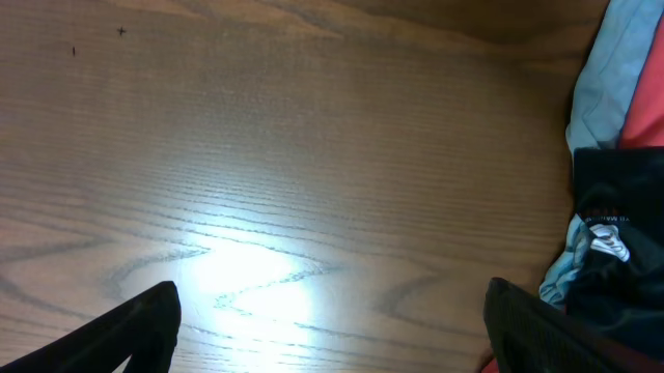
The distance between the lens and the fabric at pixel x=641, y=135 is 25.9 cm.
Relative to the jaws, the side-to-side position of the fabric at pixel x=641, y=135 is 24.1 cm right.
